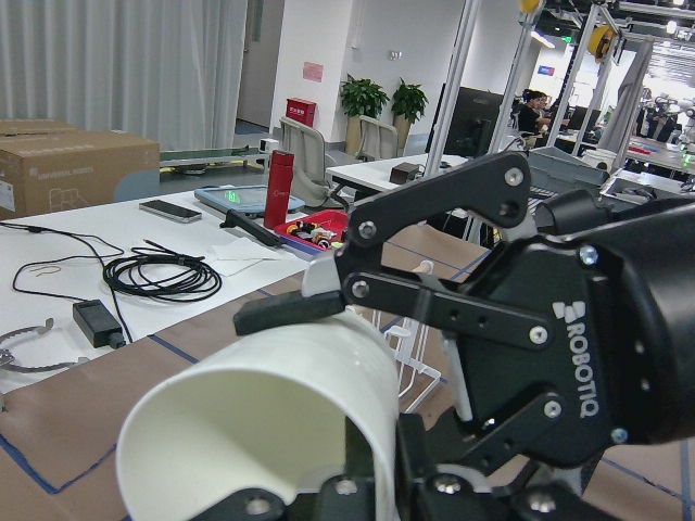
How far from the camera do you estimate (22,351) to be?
0.769 meters

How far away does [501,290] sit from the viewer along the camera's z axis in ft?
0.538

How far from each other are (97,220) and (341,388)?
1.318 metres

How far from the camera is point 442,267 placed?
1.227 m

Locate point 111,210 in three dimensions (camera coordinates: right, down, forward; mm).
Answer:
(-647, -143, 1364)

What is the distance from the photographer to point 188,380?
0.171 m

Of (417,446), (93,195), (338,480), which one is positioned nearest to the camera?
(338,480)

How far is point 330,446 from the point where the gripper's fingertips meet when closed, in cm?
4.7

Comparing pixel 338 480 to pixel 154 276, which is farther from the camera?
pixel 154 276

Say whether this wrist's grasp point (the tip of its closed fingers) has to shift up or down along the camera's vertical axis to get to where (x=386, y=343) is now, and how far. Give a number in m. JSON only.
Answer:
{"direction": "up", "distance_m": 0.026}

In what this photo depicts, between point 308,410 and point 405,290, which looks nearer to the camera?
point 405,290

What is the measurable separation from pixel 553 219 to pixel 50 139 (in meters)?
3.234

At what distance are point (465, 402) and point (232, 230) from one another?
127.3 cm

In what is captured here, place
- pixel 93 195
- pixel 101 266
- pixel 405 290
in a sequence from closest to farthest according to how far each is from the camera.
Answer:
pixel 405 290 → pixel 101 266 → pixel 93 195

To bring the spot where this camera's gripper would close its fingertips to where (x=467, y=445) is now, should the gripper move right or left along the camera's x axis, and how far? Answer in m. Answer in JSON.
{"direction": "right", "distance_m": 0.027}

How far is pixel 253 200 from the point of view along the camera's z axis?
155.0cm

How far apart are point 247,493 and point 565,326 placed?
0.112 meters

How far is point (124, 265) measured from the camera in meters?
1.064

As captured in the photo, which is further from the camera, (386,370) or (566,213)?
(566,213)

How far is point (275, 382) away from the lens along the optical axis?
20.0cm

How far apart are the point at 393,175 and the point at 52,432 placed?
1872 mm

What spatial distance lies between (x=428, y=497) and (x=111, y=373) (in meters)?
0.637

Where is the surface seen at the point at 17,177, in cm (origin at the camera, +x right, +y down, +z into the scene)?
(-167.0, -42.9, 252.3)

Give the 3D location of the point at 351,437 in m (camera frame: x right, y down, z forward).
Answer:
(0.000, 0.048, 0.138)

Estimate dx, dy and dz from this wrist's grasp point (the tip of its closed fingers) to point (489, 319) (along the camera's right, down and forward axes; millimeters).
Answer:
(32, -39, 0)

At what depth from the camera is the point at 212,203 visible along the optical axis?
4.940 feet

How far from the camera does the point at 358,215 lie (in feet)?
0.521
